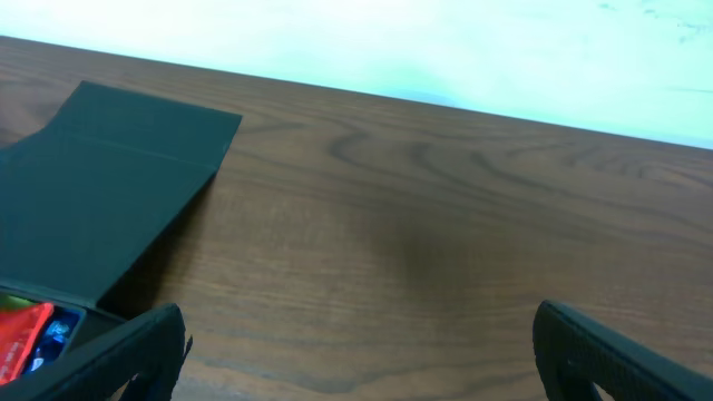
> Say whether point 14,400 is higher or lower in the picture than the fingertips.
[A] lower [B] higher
[A] lower
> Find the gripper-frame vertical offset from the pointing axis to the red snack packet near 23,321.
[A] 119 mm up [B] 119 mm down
[B] 119 mm down
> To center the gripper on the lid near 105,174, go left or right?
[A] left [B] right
[A] left
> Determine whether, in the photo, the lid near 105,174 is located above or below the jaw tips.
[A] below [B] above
[B] above
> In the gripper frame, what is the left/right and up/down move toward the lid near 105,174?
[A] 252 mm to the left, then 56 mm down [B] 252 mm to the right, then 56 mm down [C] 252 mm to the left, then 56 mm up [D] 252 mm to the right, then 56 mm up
[A] 252 mm to the left, then 56 mm down
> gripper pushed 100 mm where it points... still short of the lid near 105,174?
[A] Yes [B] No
[A] Yes
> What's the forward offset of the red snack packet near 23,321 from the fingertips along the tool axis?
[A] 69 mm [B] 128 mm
[B] 128 mm
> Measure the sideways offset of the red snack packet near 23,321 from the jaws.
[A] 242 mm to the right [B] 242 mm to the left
[B] 242 mm to the left
